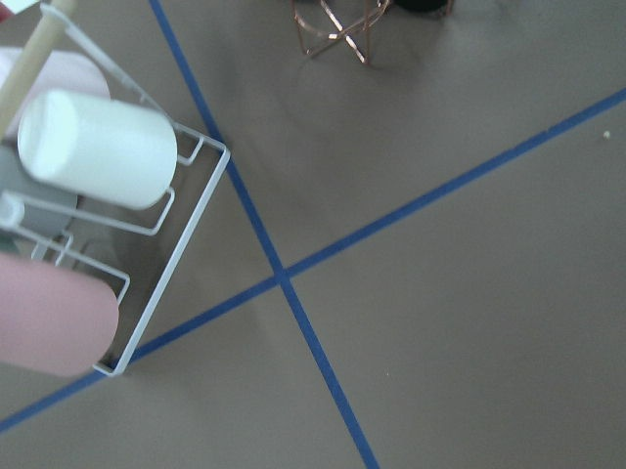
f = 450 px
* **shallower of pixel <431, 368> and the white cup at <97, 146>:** the white cup at <97, 146>
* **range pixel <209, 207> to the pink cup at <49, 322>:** 17 centimetres
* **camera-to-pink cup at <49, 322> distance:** 32 centimetres
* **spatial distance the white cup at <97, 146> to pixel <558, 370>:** 39 centimetres
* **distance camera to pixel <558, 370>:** 37 centimetres
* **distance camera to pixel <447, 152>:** 41 centimetres
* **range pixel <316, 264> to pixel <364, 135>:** 13 centimetres
